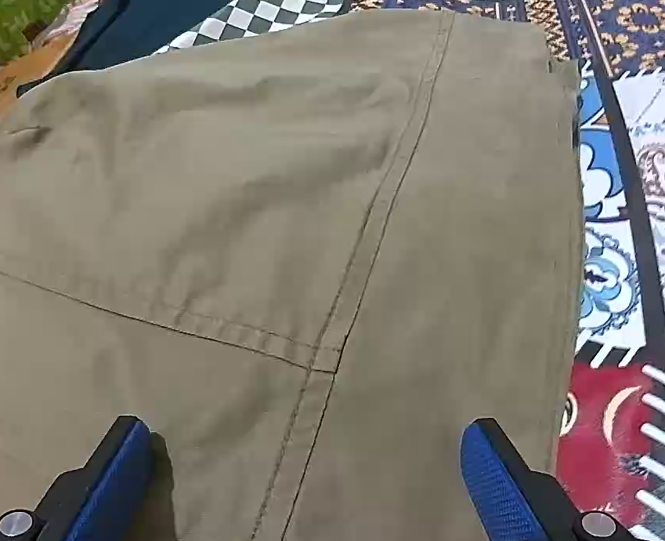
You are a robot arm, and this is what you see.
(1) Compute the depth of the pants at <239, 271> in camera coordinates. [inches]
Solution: 5.7 inches
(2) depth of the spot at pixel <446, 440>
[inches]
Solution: 4.5 inches
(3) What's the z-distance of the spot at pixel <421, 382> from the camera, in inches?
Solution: 4.9 inches
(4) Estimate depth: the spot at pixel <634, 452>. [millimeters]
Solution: 114 millimeters
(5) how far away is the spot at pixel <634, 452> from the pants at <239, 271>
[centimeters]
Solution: 13.2 centimeters
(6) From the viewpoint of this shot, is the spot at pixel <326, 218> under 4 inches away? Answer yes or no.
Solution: no
